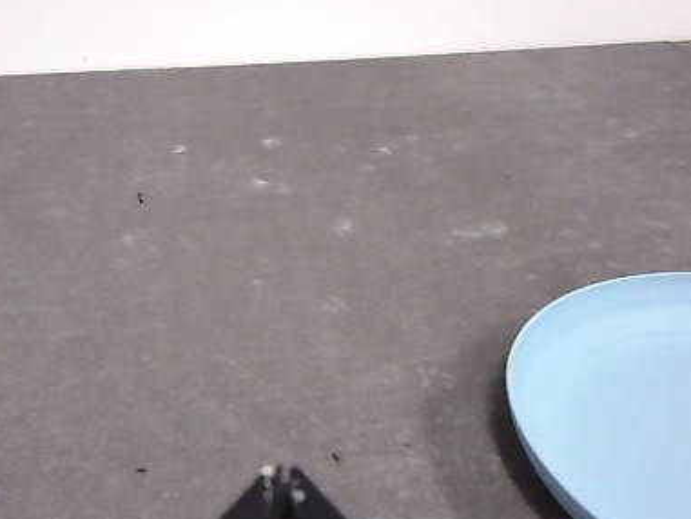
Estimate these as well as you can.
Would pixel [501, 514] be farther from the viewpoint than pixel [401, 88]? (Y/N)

N

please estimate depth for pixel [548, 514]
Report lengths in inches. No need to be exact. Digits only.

11

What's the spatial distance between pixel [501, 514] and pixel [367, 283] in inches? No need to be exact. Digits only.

7

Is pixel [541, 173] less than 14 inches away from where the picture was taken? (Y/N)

N

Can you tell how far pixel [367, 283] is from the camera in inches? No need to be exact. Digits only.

17

